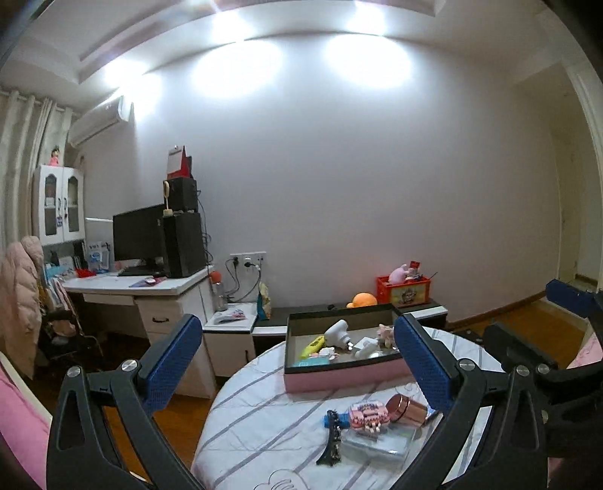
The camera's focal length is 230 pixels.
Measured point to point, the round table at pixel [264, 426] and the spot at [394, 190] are 1.50 m apart.
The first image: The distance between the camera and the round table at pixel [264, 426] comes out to 0.27 m.
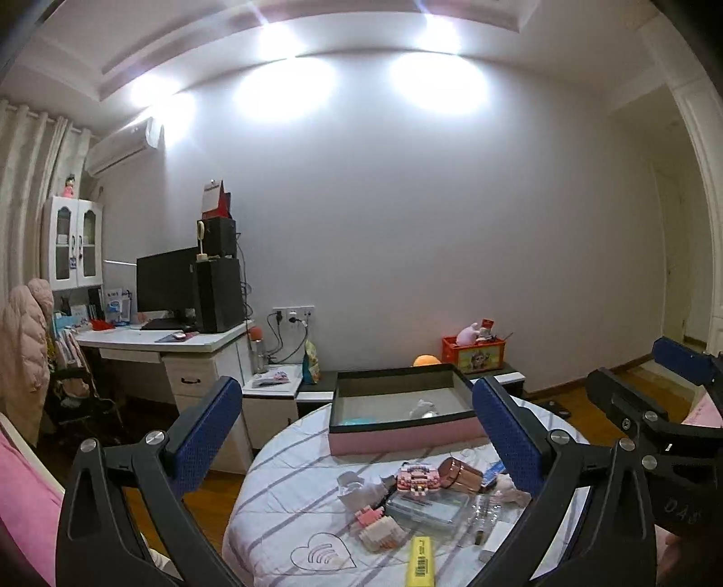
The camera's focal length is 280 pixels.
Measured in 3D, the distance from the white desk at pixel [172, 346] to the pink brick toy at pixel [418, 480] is 1.17 m.
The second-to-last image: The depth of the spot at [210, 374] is 1.17 m.
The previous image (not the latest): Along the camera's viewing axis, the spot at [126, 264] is 1.50 m out.
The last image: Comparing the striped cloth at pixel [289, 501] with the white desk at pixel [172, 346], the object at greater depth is the white desk.
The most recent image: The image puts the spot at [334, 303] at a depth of 1.54 m.
